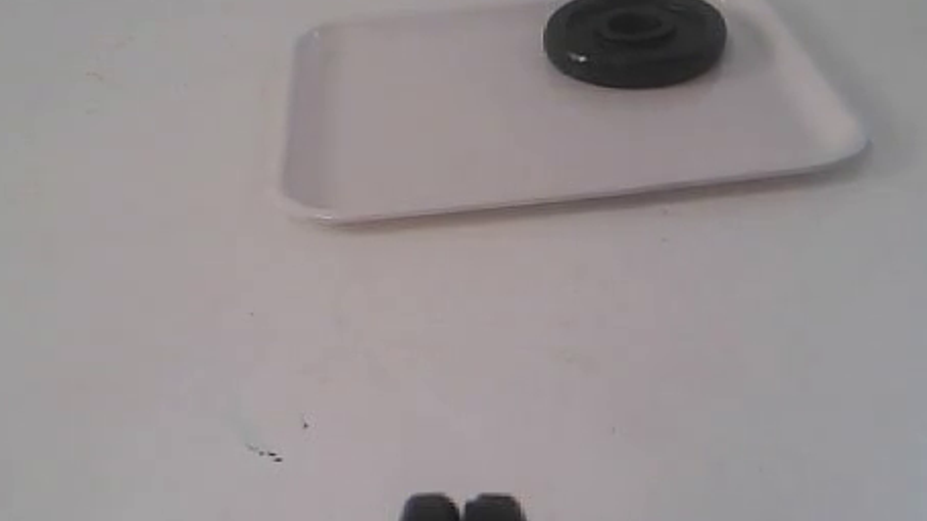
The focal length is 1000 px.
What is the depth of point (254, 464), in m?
0.331
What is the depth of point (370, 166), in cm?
46.0
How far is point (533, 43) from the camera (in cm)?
53.8
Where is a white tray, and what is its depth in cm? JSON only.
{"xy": [437, 111], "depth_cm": 49.2}
